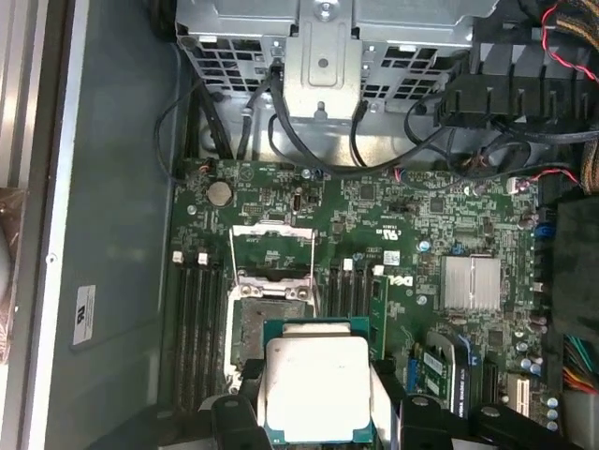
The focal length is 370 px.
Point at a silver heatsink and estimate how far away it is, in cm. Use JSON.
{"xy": [471, 285], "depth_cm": 29.3}
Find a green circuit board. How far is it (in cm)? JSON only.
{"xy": [386, 233], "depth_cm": 30.7}
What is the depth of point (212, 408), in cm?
10.9
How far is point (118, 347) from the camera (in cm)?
23.8
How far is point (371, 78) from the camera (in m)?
0.29
